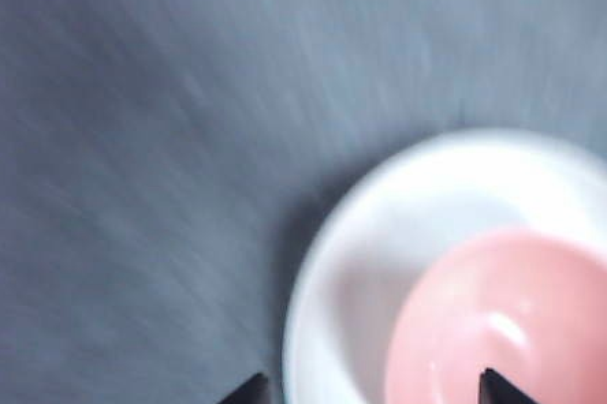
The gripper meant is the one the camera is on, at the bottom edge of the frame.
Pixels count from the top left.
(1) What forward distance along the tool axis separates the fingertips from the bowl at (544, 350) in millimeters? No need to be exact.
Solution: 151 millimeters
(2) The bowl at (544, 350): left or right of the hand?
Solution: right
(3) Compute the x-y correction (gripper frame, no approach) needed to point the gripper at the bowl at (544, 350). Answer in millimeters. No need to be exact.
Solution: 78 millimeters right; 80 millimeters down
